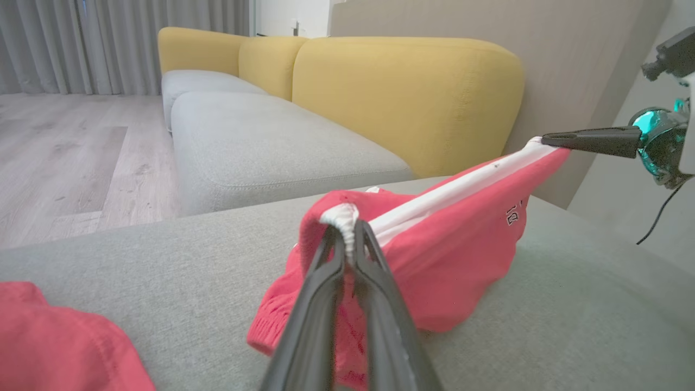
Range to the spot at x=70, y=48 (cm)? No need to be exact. 228 cm.
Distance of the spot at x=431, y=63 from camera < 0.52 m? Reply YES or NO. NO.
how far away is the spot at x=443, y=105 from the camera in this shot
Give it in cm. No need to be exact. 72 cm.
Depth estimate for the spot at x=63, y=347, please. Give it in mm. 134 mm.
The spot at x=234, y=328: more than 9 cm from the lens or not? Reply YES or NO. YES.
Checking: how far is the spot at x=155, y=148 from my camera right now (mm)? 1460 mm.
